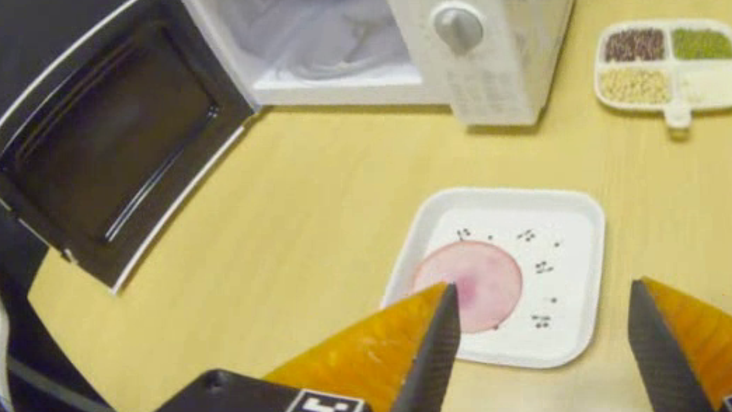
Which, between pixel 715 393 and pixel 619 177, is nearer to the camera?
pixel 715 393

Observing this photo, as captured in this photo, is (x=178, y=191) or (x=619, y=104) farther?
(x=178, y=191)

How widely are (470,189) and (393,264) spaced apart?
9.0 centimetres

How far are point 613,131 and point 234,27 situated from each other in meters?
0.458

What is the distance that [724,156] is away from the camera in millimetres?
254

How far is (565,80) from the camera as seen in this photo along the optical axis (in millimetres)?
389

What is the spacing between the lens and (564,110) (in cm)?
36.5

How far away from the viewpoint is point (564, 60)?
0.408 m

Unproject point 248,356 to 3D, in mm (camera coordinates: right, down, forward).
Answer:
(-109, 146, 354)

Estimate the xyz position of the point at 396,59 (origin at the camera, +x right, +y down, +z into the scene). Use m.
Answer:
(0.028, -0.178, 0.460)

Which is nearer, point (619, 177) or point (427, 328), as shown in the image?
point (427, 328)

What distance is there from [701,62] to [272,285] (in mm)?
456

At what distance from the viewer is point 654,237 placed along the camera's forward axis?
25.4 centimetres

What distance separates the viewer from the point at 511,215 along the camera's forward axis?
32.0cm

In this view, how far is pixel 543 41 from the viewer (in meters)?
0.349

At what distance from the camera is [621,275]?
0.252 meters

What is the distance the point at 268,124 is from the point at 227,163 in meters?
0.080
